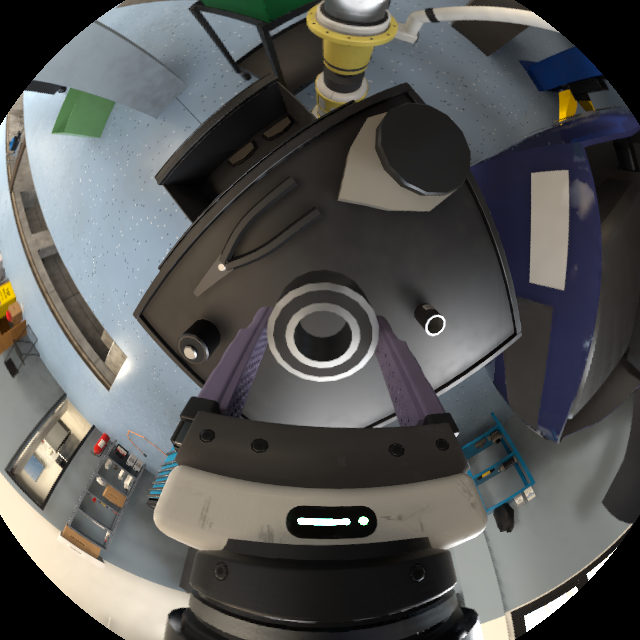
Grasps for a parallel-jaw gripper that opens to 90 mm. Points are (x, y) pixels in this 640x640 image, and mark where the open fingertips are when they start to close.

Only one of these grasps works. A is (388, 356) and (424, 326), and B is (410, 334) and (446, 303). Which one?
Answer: B

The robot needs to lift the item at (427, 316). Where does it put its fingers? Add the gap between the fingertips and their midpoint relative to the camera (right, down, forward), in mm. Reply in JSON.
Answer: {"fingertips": [[412, 328], [438, 301]], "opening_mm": 49, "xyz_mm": [135, -6, 267]}

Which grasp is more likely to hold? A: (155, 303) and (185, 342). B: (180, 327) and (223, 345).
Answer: B

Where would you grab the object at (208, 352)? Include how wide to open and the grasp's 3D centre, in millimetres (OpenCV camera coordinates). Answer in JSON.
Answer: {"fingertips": [[182, 322], [219, 357]], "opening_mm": 68, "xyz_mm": [-159, 28, 272]}

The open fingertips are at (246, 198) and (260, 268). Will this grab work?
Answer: Yes

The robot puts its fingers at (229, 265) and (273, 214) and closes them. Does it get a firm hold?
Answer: No

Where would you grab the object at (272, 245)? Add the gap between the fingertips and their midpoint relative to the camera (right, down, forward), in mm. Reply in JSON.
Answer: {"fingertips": [[227, 224], [264, 270]], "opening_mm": 70, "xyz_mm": [-86, -83, 240]}

